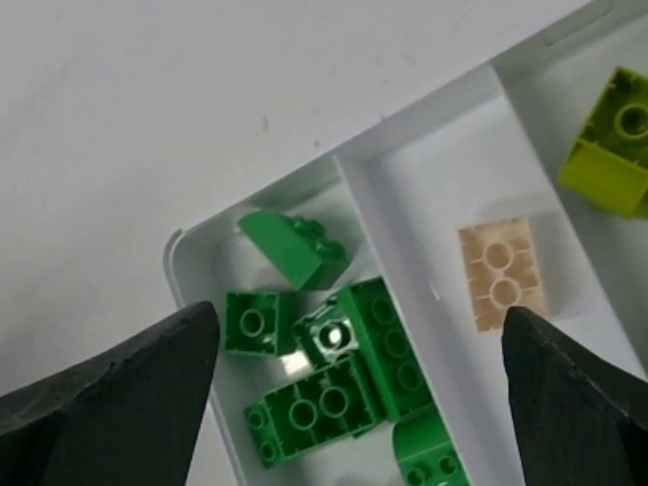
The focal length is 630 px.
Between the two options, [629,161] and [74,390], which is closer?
[74,390]

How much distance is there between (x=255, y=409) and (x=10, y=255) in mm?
222

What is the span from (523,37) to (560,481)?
0.656ft

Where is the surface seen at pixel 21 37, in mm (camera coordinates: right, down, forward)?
(-203, -139, 442)

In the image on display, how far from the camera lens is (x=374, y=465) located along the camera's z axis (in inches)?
12.07

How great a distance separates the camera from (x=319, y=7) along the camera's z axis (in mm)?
341

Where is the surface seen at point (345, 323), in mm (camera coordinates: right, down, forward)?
(11, 39, 304)

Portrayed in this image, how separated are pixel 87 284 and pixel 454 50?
25.8 centimetres

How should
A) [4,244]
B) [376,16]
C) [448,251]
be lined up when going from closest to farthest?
[448,251], [376,16], [4,244]

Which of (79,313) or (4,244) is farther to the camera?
(4,244)

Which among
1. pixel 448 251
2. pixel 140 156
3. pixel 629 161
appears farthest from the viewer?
pixel 140 156

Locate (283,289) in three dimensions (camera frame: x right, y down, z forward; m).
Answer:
(-0.021, 0.024, 0.333)

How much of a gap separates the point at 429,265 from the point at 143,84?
0.699 feet

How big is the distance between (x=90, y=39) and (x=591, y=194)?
1.076ft

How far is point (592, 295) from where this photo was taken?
26.5 cm

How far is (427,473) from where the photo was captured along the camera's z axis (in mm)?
271

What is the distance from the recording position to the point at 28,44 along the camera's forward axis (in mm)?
439

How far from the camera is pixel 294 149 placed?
342 millimetres

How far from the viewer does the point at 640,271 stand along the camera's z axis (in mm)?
257

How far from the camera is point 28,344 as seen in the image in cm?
41.8

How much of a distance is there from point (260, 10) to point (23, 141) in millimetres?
191

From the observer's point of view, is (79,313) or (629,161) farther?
(79,313)

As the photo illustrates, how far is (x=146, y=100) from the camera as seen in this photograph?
1.279 ft
